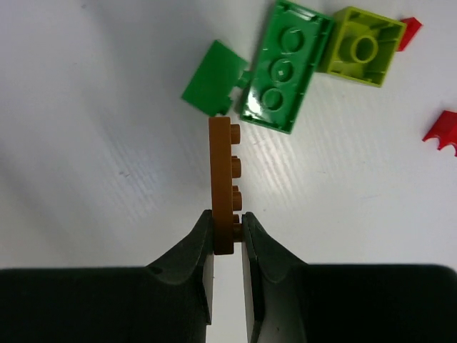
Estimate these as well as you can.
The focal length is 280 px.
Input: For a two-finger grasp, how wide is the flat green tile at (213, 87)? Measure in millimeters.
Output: 19 millimeters or so.
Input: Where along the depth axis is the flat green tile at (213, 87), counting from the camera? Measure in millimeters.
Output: About 133 millimeters from the camera.
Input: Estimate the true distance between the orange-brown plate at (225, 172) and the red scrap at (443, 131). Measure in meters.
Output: Just about 0.146 meters.
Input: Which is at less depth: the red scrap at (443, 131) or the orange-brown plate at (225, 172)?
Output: The orange-brown plate is nearer.
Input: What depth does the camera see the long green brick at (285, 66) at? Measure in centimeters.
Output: 15.3 centimeters from the camera.
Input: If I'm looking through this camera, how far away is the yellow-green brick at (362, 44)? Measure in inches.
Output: About 5.7 inches from the camera.
